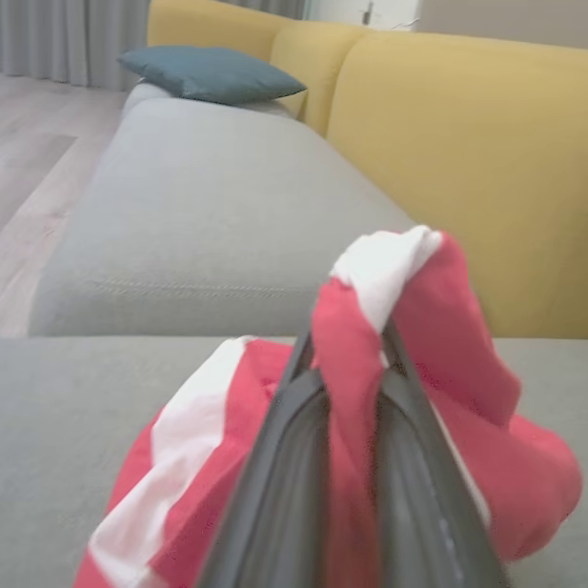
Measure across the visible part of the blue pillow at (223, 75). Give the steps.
Real span: about 65.0 cm
Edge pixels: (118, 59), (305, 89)
Apparent span = sqrt((305 - 118)^2 + (89 - 59)^2) = 189 px
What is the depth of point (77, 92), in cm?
289.3
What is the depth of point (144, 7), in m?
3.059
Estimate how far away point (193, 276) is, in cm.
51.1
